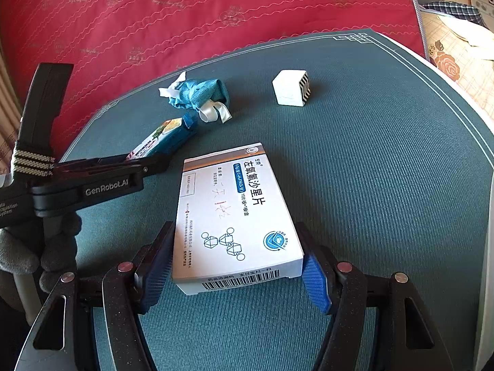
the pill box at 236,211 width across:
0.062m.
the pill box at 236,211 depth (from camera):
0.112m.
